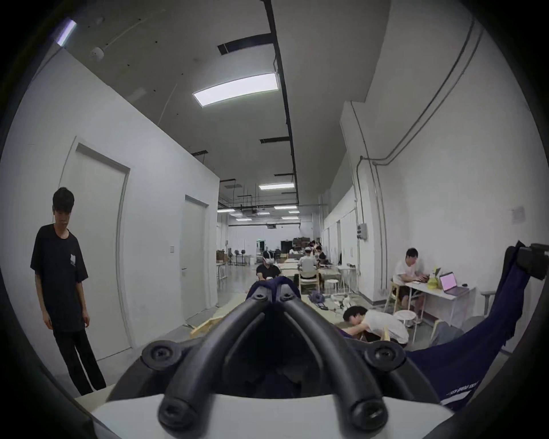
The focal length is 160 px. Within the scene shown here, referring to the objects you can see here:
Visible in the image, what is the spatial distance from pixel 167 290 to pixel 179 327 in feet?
2.31

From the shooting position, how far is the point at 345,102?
3666 millimetres

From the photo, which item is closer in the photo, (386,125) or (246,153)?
(386,125)

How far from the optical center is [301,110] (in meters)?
4.17

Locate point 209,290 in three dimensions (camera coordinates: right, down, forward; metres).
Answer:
(-1.408, 1.512, 3.129)

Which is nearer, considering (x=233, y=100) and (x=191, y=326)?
(x=191, y=326)

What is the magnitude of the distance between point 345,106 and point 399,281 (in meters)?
4.69

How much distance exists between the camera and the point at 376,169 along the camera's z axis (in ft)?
10.57

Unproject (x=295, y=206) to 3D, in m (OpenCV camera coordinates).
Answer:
(0.974, -0.642, 7.666)

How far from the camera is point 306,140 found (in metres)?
5.71

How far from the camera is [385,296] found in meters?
2.77

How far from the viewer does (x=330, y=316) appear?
5.682 feet

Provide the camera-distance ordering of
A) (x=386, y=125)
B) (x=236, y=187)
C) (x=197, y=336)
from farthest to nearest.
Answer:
(x=236, y=187) > (x=386, y=125) > (x=197, y=336)

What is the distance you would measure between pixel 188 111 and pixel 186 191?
3.19m

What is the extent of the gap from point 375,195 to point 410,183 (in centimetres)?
89.2

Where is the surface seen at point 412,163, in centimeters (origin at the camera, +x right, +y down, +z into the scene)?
(258.3, -106.9, 220.8)

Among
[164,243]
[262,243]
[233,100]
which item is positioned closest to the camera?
[164,243]

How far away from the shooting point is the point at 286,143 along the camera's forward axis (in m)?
5.86

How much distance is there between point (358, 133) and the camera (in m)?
3.45

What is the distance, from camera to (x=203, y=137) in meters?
5.14

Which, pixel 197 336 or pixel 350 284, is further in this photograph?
pixel 350 284

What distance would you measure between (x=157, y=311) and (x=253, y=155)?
652.0 centimetres

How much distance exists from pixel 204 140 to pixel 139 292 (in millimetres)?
5601
